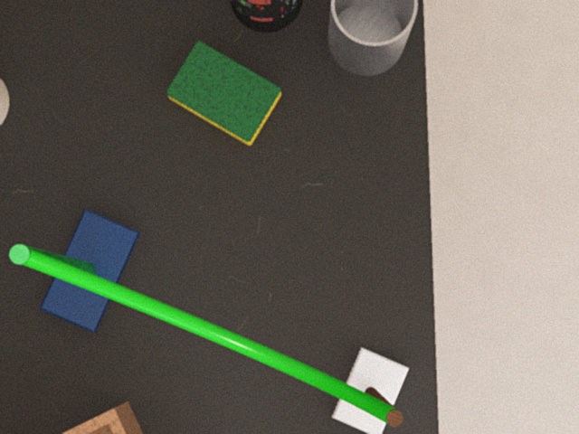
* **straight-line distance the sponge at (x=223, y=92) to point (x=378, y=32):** 17.2 cm.
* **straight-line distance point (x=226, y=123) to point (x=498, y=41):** 110.8 cm.
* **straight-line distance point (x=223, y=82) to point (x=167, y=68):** 6.8 cm.
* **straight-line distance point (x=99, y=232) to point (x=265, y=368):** 21.5 cm.
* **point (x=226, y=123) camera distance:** 100.2 cm.
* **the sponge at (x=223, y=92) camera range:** 100.5 cm.
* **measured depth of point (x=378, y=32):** 103.1 cm.
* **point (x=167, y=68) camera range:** 103.4 cm.
